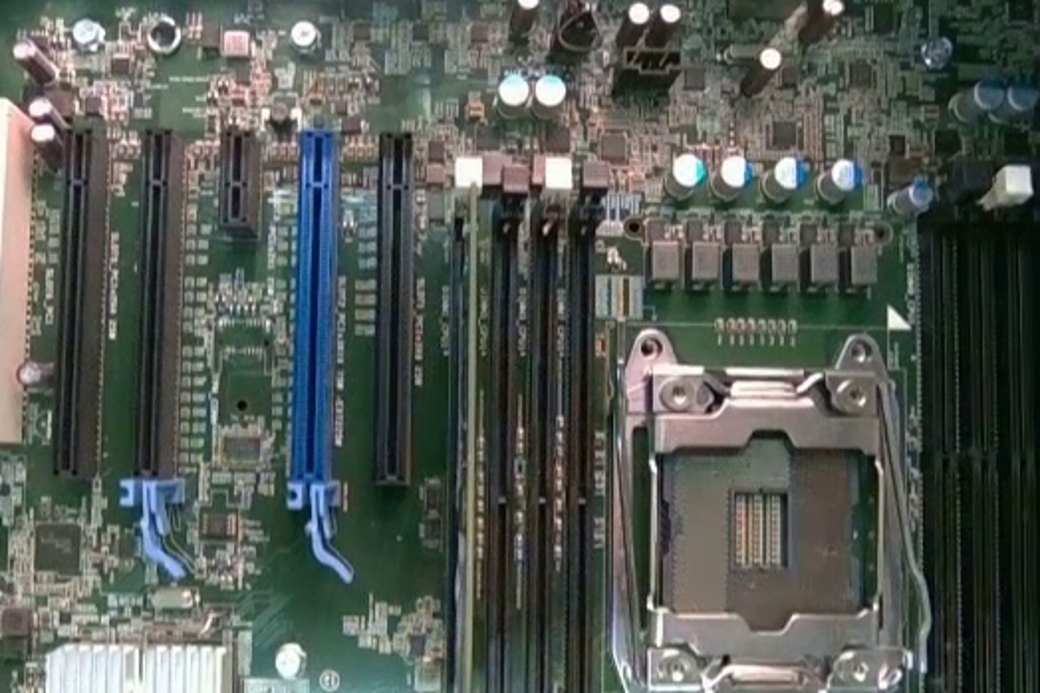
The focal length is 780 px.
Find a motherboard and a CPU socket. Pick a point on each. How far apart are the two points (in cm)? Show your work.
Motherboard: pixel (503, 342), depth ≈ 20.4 cm
CPU socket: pixel (763, 558), depth ≈ 20.3 cm
Gap in the image plane ≈ 8.8 cm
Depth gap = 20.4 - 20.3 = 0.1 cm
Straight-line distance = √(gap in the image plane² + depth gap²) = √(8.8² + 0.1²) = 8.8 cm
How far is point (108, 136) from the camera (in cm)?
20.8
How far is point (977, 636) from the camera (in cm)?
19.8
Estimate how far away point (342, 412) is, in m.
0.205
